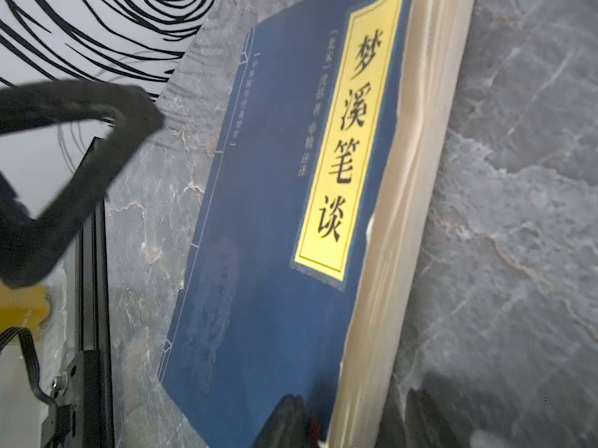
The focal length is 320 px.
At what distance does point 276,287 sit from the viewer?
5.02 inches

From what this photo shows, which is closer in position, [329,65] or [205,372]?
[329,65]

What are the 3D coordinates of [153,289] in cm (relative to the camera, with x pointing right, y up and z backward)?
(-9.2, -4.0, -23.0)

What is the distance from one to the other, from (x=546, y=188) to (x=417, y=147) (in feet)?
0.119

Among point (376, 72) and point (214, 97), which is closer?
point (376, 72)

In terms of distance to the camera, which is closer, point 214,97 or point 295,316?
point 295,316

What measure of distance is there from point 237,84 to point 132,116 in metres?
0.073

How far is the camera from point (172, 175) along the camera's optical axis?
245 mm

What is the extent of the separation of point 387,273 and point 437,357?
28mm

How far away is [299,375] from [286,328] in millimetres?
17

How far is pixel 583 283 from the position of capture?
6.8 cm

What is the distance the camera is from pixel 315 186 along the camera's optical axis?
12.1 cm

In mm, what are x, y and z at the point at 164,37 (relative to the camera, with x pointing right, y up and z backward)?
(-124, 168, -336)

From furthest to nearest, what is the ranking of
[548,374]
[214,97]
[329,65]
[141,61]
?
[141,61], [214,97], [329,65], [548,374]

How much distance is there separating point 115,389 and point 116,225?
12.2 centimetres

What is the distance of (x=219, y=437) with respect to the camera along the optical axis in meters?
0.137

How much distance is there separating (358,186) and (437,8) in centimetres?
5.4

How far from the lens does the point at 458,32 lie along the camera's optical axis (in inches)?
3.68

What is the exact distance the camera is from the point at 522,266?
3.07 inches

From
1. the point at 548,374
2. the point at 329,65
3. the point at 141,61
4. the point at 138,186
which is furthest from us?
the point at 141,61

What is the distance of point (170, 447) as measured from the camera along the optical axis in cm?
17.9

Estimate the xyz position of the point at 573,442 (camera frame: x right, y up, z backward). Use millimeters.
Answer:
(62, -47, -64)

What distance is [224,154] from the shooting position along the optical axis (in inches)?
7.46
